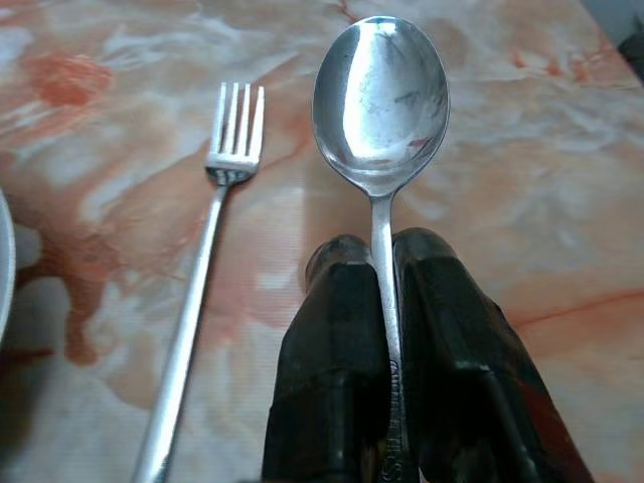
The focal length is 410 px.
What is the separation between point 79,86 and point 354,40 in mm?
166

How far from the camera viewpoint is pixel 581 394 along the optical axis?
14.4cm

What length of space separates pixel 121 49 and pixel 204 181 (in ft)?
0.383

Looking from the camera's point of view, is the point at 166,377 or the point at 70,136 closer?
the point at 166,377

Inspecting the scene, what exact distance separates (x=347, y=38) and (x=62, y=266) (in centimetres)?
13.2

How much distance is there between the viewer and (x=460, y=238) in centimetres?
17.7

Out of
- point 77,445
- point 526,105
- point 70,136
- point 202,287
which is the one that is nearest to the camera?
point 77,445

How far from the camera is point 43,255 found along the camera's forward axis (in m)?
0.156

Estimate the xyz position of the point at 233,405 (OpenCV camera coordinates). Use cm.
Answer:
(-2.9, 5.3, 13.2)

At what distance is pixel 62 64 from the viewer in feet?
0.724

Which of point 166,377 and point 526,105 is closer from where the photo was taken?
point 166,377

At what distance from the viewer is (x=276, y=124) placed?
0.208m

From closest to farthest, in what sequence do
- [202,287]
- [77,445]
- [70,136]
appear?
1. [77,445]
2. [202,287]
3. [70,136]

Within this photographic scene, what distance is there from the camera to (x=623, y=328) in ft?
0.525

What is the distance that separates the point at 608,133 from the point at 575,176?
0.050 m

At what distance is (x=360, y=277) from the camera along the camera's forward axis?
0.075m

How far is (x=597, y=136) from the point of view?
0.228 meters

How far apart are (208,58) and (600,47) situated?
27.0cm

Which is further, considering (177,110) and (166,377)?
(177,110)

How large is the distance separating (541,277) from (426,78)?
0.331 feet

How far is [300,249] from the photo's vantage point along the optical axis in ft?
0.549

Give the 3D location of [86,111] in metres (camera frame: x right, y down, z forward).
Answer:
(-0.119, -0.066, 0.202)

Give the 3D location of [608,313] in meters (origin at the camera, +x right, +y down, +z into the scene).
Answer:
(0.116, 0.028, 0.163)
